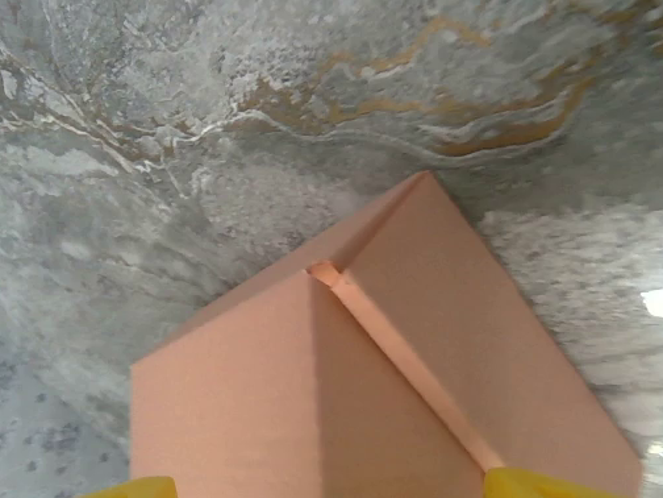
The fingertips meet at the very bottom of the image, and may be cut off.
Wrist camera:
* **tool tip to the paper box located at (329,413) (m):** 0.016
